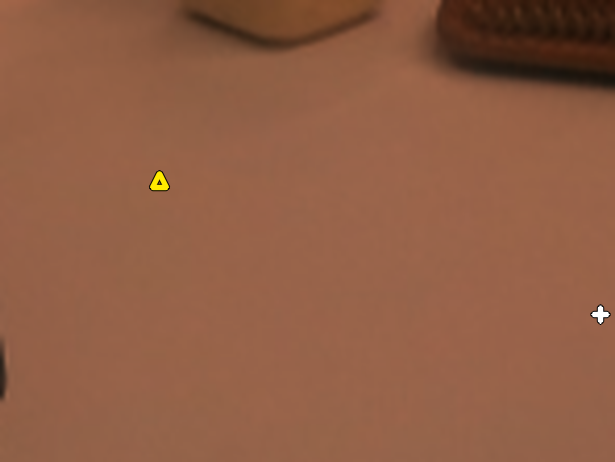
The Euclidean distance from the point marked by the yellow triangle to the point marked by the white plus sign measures 14.4 cm.
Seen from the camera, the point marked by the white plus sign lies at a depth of 23.9 cm.
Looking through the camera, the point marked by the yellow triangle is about 29.7 cm away.
